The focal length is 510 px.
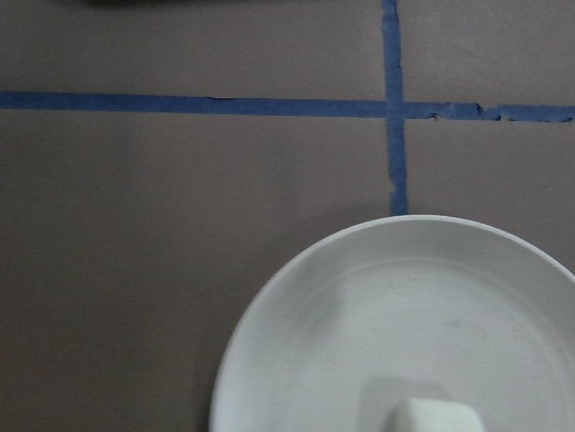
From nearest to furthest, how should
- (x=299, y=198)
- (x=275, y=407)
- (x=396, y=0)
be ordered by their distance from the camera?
(x=275, y=407) < (x=299, y=198) < (x=396, y=0)

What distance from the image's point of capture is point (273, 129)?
0.283 m

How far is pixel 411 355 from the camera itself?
255mm

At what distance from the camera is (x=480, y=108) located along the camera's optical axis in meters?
0.285

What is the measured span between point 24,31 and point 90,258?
0.447 ft

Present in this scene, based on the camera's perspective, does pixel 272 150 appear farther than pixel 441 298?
Yes

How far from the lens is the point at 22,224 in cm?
27.3

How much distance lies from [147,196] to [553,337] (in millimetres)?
221

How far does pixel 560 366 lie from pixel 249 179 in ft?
0.608

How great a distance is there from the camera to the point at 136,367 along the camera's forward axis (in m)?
0.259

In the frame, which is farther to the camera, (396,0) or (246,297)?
(396,0)

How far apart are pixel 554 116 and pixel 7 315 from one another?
12.27 inches

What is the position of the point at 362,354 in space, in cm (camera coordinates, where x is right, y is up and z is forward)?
(3.8, -6.9, 25.5)

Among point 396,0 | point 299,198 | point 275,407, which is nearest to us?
point 275,407

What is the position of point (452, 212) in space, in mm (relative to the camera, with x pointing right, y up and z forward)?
(89, 2, 273)

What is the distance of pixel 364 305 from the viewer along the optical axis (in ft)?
0.847

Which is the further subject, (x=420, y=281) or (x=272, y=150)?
(x=272, y=150)

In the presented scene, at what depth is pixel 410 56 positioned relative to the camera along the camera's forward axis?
0.957 ft

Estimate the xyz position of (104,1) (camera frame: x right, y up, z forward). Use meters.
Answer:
(-0.105, 0.123, 0.298)

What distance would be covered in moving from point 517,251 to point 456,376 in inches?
2.71

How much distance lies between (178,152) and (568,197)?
215 mm

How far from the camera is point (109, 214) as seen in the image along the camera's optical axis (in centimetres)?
27.4

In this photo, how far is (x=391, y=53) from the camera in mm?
292
